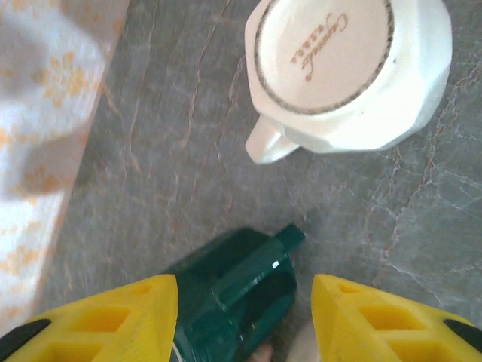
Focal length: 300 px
Prompt: hand lined up w/ the white mug located at (355, 68) to within 3.2 cm? Write 1 for yes and 0 for no.
Response: 0

Prompt: Could you tell me how far to the left or right the dark green mug located at (234, 279) is from the fingers? Answer in centimeters.
Response: 0.6 cm to the left.

Prompt: What's the distance to the white mug located at (355, 68) from the camera position? Answer in centimeters.
Response: 9.0 cm.

Prompt: Along the approach axis only, how far from the fingertips to the dark green mug located at (234, 279)? Answer in centimeters.
Response: 6.0 cm.

